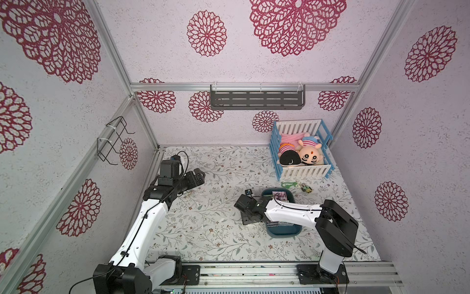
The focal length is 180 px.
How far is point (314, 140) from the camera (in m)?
1.053
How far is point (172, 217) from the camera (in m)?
0.921
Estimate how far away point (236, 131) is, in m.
1.207
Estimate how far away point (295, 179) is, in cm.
107.1
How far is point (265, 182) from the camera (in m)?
1.057
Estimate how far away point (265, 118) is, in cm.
114.1
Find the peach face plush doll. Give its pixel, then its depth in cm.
(309, 147), 104.2 cm
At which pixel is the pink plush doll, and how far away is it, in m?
(290, 141), 1.139 m
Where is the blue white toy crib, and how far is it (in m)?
(318, 127), 1.123 m
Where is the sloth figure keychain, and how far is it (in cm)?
(307, 189), 100.9 cm
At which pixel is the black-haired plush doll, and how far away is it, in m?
(291, 157), 1.004 m
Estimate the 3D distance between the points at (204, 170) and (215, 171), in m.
0.064
